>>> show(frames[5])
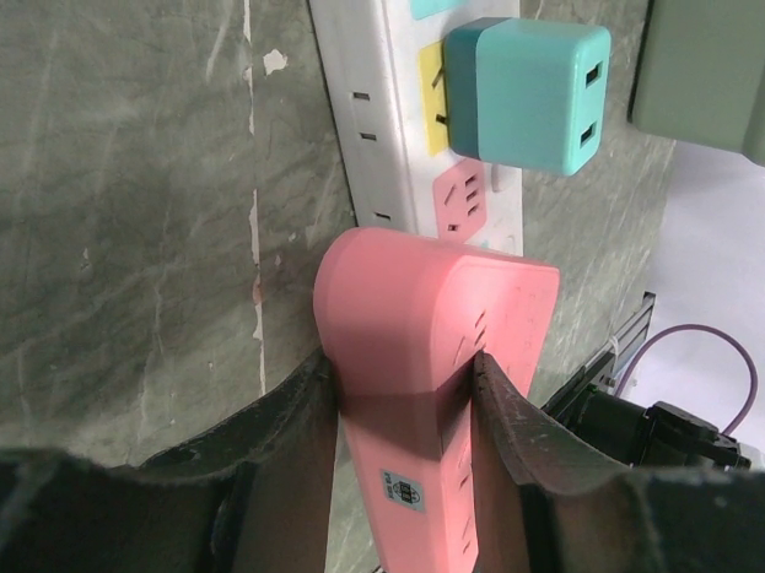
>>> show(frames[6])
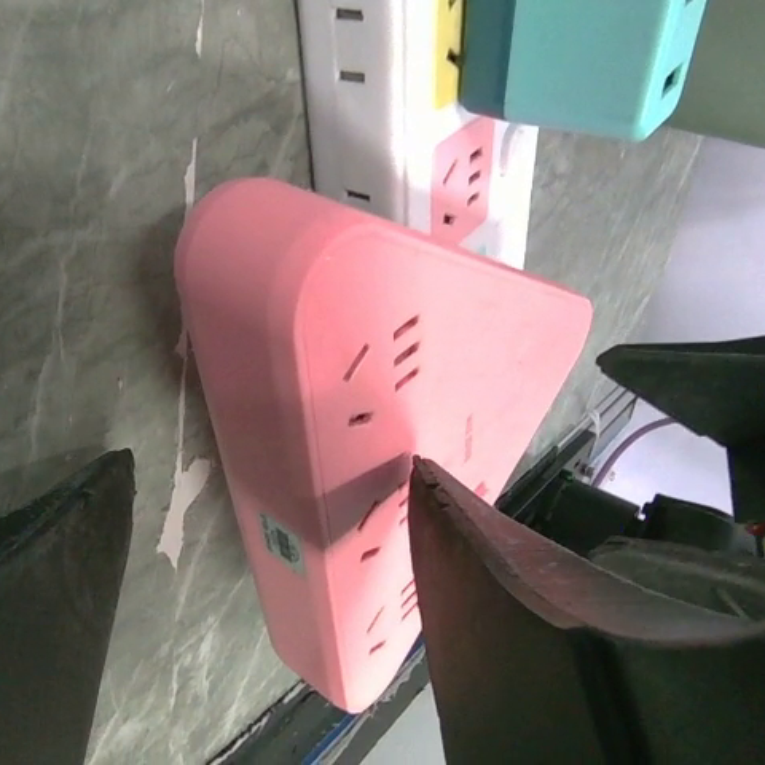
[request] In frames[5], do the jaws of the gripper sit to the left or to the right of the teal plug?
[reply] Left
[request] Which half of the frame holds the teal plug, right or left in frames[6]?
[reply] Right
